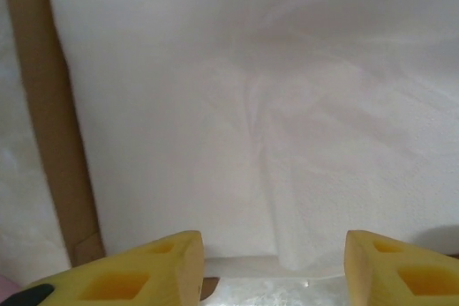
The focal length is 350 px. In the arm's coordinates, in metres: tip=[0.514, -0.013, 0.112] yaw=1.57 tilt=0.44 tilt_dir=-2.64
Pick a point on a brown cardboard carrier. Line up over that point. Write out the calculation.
Brown cardboard carrier: at (39, 50)
Spot straight below the gripper: (302, 190)
Gap right in the image ≈ -0.122 m
Gap up in the image ≈ 0.062 m
Image right, in the arm's axes = (cos(yaw), sin(yaw)) = (cos(1.57), sin(1.57)) = (0.001, 1.000)
Image up, in the arm's axes = (-sin(yaw), cos(yaw)) = (-1.000, 0.001)
Move = gap right × image right + gap up × image up = -0.122 × (0.001, 1.000) + 0.062 × (-1.000, 0.001) = (-0.062, -0.122) m
Goal = tip + move = (0.514, -0.013) + (-0.062, -0.122) = (0.452, -0.135) m
Length of the move = √((-0.062)² + (-0.122)²) = 0.137 m
Lined up already (within 0.02 m)? 0.137 ≥ 0.02, so no
